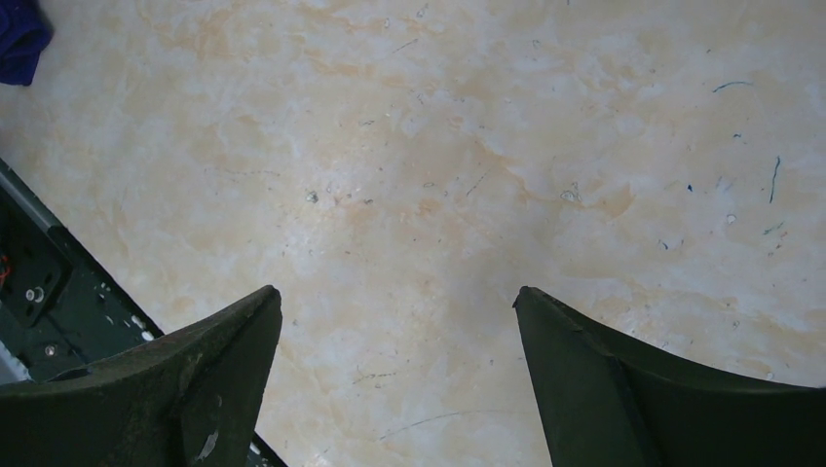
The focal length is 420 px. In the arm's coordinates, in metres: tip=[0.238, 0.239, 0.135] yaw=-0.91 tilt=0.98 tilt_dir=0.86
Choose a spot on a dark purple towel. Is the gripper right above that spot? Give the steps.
Dark purple towel: at (24, 29)
Where the gripper would land: (461, 284)
Gap right in the picture ≈ -0.379 m
Gap up in the picture ≈ 0.218 m
Picture right, in the arm's axes = (cos(yaw), sin(yaw)) = (cos(-0.91), sin(-0.91)) = (0.614, -0.790)
Picture up, in the arm's axes = (-sin(yaw), cos(yaw)) = (0.790, 0.614)
Move = gap right × picture right + gap up × picture up = -0.379 × (0.614, -0.790) + 0.218 × (0.790, 0.614) = (-0.060, 0.433) m
Target = tip + move = (0.238, 0.239) + (-0.060, 0.433) = (0.178, 0.672) m
Distance to move = √((-0.060)² + 0.433²) = 0.437 m
Lined up (within 0.02 m)? 0.437 ≥ 0.02, so no
